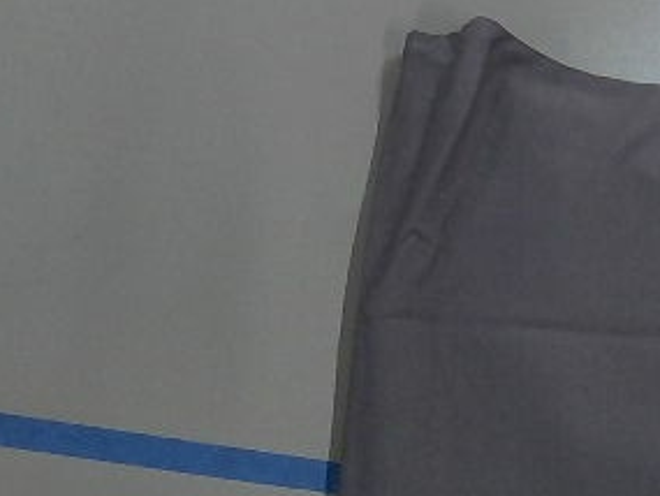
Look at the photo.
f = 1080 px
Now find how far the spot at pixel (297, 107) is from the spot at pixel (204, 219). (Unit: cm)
5.3
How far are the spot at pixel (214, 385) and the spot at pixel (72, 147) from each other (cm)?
9.6
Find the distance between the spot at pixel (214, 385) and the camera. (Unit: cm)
35.8
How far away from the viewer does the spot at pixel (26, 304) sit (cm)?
36.3
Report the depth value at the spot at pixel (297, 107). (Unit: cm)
39.2
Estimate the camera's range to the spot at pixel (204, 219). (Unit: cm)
37.6
